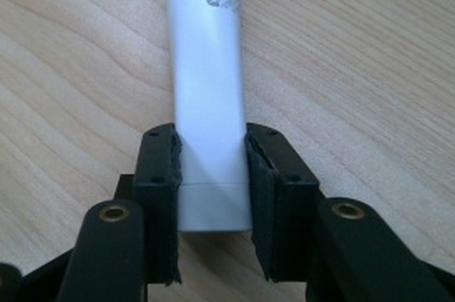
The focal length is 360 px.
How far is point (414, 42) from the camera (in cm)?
12.9
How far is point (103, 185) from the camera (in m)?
0.112
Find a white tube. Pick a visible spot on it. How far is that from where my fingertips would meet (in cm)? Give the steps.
Where the fingertips would meet: pixel (209, 148), depth ≈ 11.2 cm
White tube: pixel (206, 85), depth ≈ 8.3 cm
Ahead = object depth - fingertip depth = 8.3 - 11.2 = -2.9 cm
Right of the fingertips ≈ -0.3 cm
Down from the fingertips ≈ -1.6 cm
Distance = sqrt(ahead^2 + right^2 + down^2) = sqrt((-2.9)^2 + (-0.3)^2 + (-1.6)^2) = 3.3 cm
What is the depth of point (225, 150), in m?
0.079
